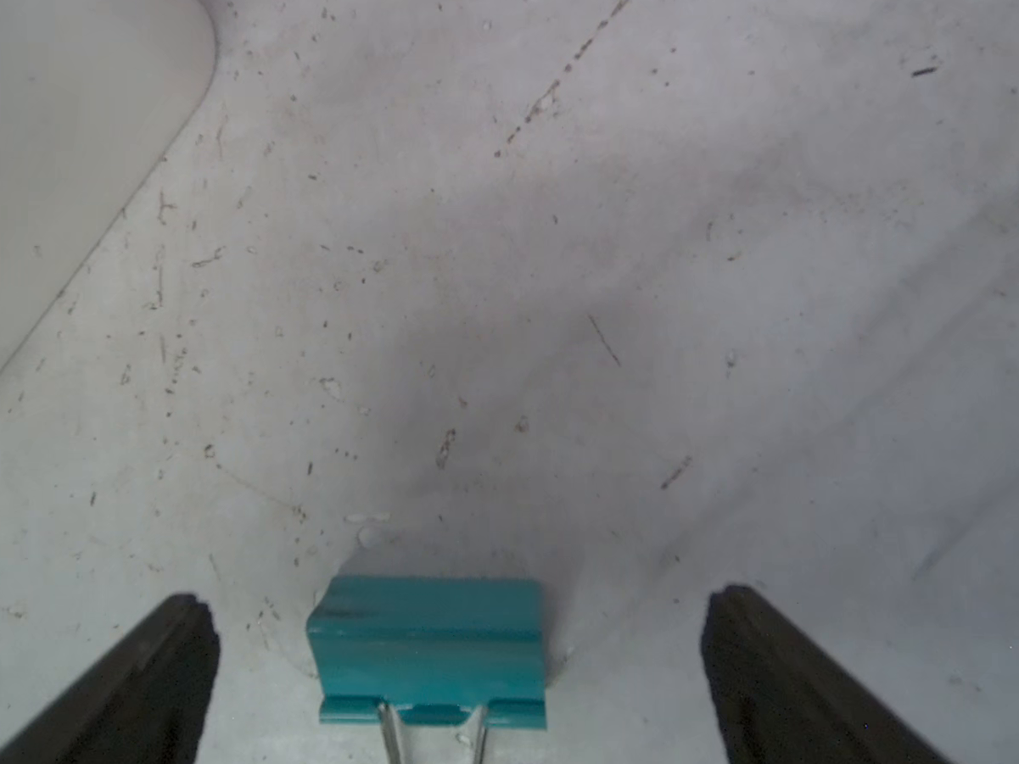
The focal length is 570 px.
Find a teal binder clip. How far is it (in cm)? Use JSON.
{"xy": [428, 635], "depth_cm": 12.3}
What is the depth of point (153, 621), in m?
0.084
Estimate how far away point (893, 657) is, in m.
0.126
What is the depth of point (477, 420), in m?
0.145
